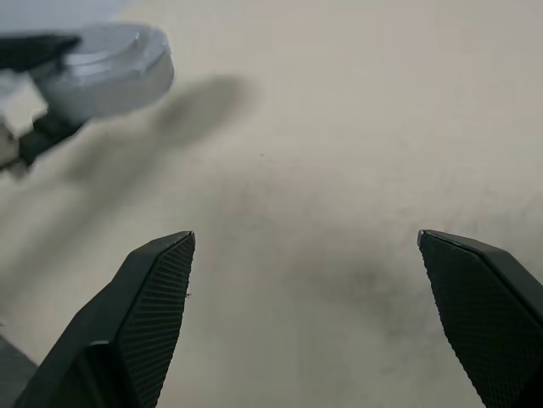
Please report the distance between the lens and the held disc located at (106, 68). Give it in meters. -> 0.198 meters
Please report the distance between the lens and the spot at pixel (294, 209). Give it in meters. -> 0.196 meters
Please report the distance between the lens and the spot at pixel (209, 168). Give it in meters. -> 0.241 meters
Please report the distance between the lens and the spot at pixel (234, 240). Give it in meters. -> 0.195 meters
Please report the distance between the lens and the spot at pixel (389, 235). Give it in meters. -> 0.166 meters
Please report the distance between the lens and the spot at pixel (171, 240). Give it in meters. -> 0.090 meters
